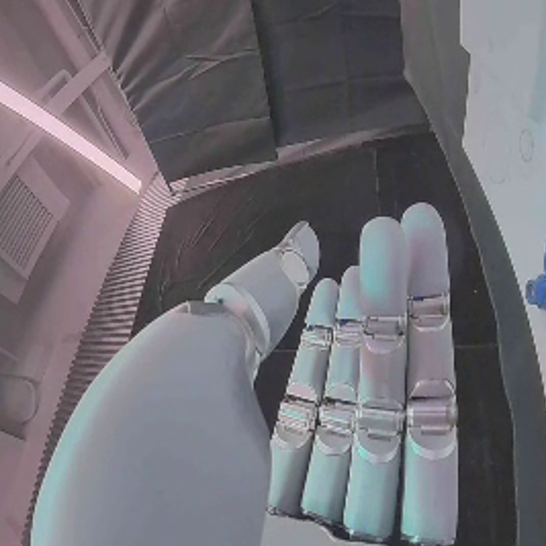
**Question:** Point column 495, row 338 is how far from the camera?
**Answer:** Its depth is about 61.5 centimetres.

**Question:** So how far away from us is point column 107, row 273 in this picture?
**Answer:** Somewhere near 138.5 centimetres.

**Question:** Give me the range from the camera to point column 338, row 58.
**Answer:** Its depth is about 93.9 centimetres.

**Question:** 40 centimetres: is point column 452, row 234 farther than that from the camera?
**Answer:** yes

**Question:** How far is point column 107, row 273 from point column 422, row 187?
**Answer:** That's roughly 152.9 centimetres.

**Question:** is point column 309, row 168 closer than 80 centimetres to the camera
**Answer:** no

